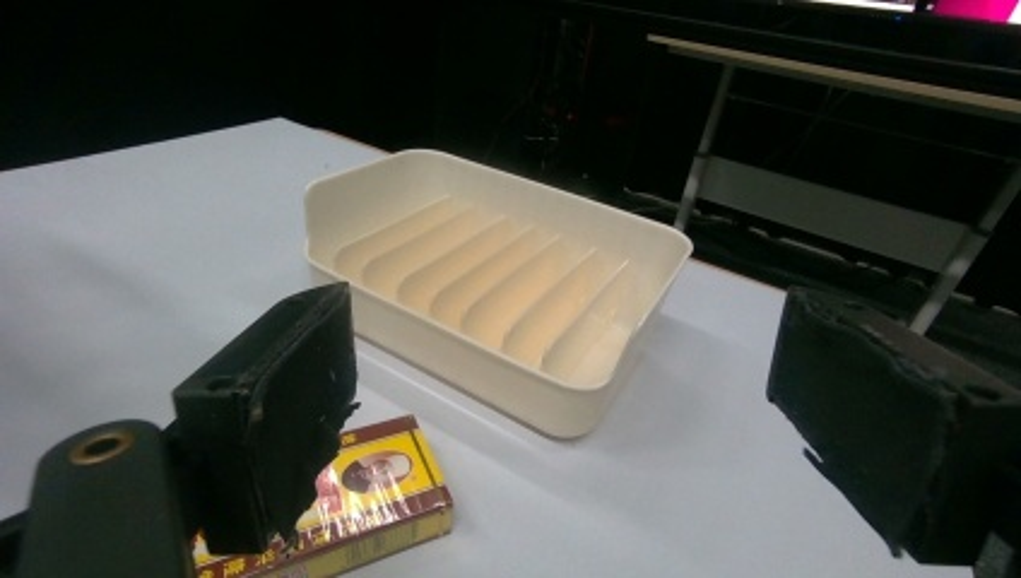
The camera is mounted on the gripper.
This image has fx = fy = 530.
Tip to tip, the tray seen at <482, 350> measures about 24.6 cm.
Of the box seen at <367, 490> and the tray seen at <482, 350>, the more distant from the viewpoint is the tray.
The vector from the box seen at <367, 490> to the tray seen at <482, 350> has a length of 9.2 cm.
